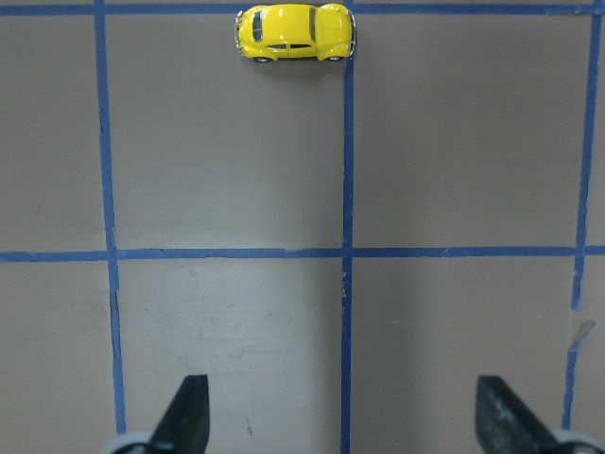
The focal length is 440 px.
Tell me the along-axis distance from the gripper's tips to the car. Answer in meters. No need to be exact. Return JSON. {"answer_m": 0.26}
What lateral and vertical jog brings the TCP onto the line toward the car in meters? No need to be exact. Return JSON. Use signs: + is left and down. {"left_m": 0.03, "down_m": -0.21}
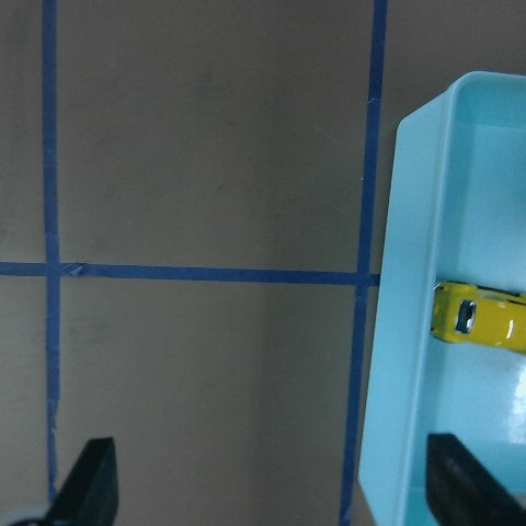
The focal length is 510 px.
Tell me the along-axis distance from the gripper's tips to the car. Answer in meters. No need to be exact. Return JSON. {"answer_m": 0.22}
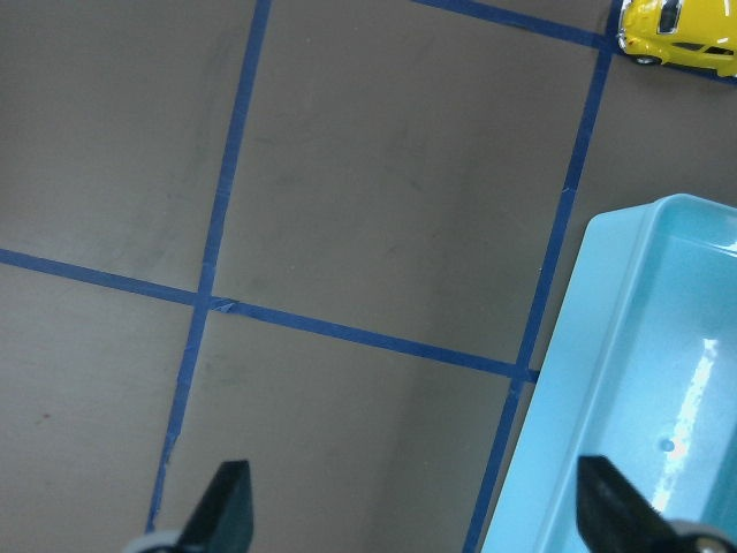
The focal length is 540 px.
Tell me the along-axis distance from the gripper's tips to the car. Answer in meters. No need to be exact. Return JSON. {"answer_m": 0.20}
